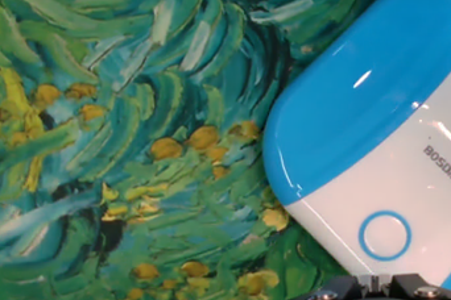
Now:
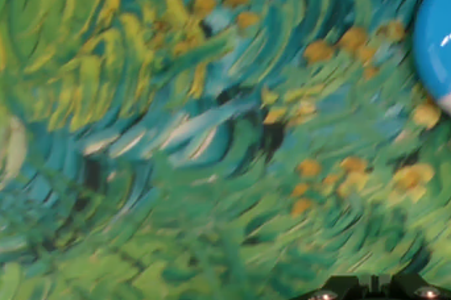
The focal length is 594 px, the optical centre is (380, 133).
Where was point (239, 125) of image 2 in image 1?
[74, 223]
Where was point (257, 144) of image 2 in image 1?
[92, 243]
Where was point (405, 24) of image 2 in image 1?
[259, 125]
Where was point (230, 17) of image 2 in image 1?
[73, 109]
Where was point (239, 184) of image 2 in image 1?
[69, 286]
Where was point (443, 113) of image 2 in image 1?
[291, 218]
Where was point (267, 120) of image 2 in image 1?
[105, 218]
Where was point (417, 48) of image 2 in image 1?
[266, 151]
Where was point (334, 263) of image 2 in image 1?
out of view
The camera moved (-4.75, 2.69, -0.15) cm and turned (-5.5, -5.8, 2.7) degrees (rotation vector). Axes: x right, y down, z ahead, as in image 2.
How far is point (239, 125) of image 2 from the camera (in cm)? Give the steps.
Same point in image 1: (74, 223)
Lens distortion: small
Corrected for the turn = (74, 223) rotated by (5.5, 5.8, -2.7) degrees = (152, 175)
Disparity in x = 152 − 239 = -87 px
Pixels from centre = 152 − 380 = -228 px
Depth = (focal length × move right − pixels from centre × move ahead) / disparity = (594 × (-4.75) − (-228) × (-0.15)) / (-87) = (-2821.5 − 34.2) / (-87) = -2855.7 / (-87) = 32.8 cm
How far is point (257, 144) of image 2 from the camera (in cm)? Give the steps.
Same point in image 1: (92, 243)
Lens distortion: small
Corrected for the turn = (92, 243) rotated by (5.5, 5.8, -2.7) degrees = (170, 193)
Disparity in x = 170 − 257 = -87 px
Pixels from centre = 170 − 380 = -210 px
Depth = (focal length × move right − pixels from centre × move ahead) / disparity = (594 × (-4.75) − (-210) × (-0.15)) / (-87) = (-2821.5 − 31.5) / (-87) = -2853 / (-87) = 32.8 cm
